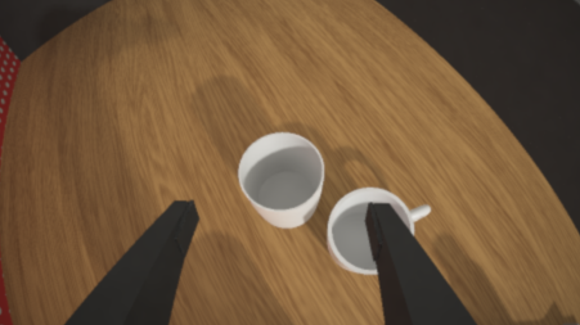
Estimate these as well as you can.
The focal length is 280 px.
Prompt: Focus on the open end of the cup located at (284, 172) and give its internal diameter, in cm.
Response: 7 cm

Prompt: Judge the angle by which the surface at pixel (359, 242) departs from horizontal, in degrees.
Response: 0°

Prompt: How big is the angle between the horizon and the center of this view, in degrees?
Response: 65°

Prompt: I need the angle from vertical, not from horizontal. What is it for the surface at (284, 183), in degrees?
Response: 90°

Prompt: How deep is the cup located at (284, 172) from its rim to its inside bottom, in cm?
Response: 8 cm

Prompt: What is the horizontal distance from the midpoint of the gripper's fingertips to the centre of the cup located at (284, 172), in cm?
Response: 7 cm

